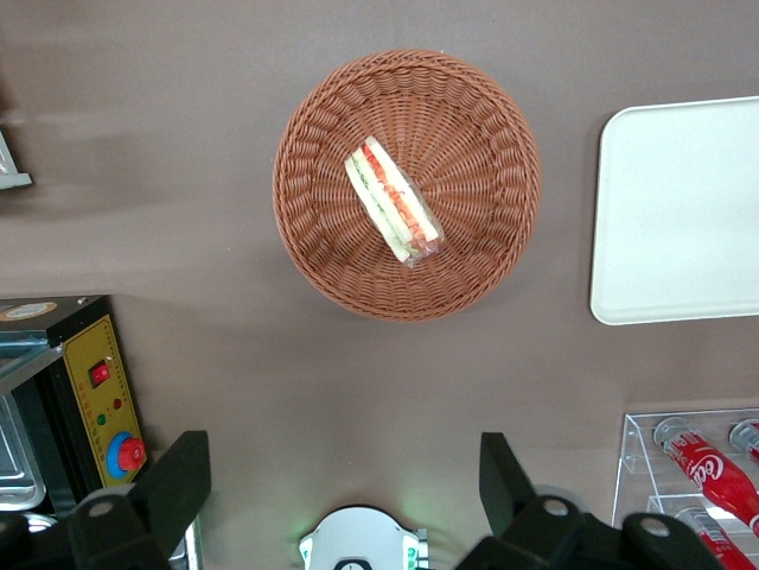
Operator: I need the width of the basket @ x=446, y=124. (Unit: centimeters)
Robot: 28.6 centimeters
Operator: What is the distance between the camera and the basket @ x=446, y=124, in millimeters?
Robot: 514 millimeters
